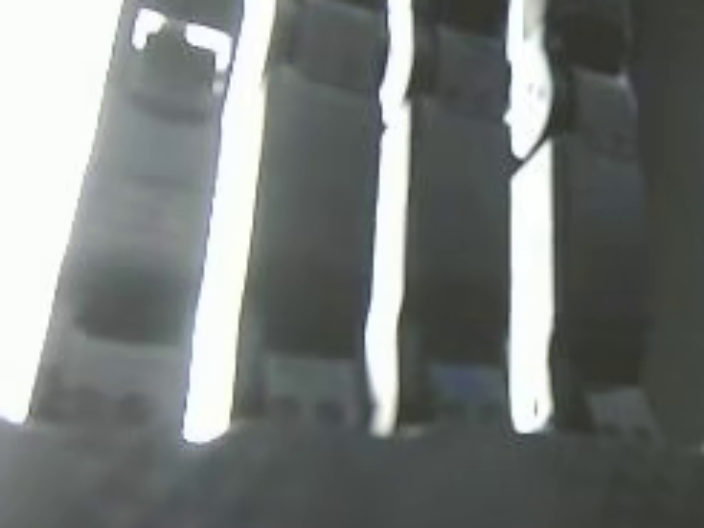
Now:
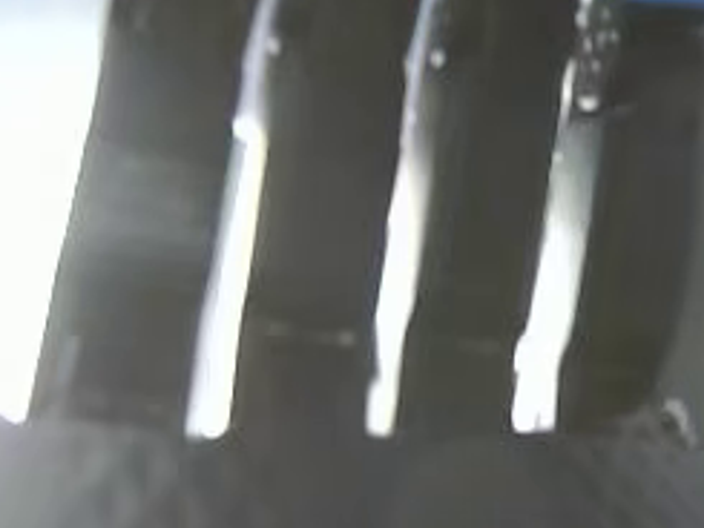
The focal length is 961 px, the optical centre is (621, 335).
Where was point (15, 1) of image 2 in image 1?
out of view
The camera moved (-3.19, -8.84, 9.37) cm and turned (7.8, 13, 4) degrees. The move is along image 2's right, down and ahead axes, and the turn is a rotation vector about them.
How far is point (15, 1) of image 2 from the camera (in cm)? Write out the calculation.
In image 1: out of view, so can't triangulate
Depth by eye ≈ 48.5 cm
